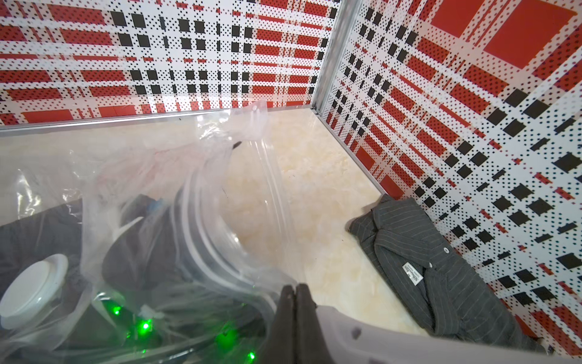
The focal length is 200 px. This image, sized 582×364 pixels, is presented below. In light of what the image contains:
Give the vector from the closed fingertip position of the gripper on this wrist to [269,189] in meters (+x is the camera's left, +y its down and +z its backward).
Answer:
(0.051, -0.031, -0.336)

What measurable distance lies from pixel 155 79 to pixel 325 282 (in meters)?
0.55

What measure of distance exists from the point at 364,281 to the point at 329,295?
0.234ft

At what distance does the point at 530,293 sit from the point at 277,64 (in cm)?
72.3

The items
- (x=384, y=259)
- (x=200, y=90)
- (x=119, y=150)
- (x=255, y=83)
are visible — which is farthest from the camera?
(x=255, y=83)

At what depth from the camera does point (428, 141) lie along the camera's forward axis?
0.46m

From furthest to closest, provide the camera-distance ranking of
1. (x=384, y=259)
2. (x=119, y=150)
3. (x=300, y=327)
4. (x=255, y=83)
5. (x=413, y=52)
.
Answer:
(x=255, y=83), (x=413, y=52), (x=119, y=150), (x=384, y=259), (x=300, y=327)

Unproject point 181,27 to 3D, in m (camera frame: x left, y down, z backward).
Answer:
(0.234, -0.298, -0.425)

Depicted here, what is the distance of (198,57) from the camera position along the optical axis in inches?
18.95

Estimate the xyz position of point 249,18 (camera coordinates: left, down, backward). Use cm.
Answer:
(10.2, -34.5, -46.8)

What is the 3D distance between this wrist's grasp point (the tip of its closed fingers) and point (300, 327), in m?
0.03

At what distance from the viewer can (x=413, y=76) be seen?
0.46m

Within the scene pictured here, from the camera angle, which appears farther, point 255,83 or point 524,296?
point 255,83

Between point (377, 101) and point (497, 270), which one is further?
point (377, 101)

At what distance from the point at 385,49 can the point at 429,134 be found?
0.22 meters

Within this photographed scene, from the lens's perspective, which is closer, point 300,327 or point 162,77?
point 300,327

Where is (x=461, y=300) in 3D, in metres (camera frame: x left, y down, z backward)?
(-0.299, 0.201, -0.364)

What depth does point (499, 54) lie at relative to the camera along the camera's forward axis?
0.34 meters

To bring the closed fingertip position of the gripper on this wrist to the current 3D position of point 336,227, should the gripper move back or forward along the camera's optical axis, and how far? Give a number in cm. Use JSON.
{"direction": "forward", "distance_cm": 31.9}

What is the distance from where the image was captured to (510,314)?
14.78 inches

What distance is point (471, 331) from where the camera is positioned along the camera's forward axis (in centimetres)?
32.3

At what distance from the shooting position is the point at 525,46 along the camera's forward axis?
1.031ft

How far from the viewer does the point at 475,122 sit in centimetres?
38.6

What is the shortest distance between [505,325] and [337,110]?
59.7cm

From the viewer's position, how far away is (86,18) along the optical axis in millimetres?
355

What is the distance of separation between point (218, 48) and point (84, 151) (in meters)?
0.34

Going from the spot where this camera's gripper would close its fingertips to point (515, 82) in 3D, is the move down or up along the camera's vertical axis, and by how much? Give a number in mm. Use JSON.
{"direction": "up", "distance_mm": 199}
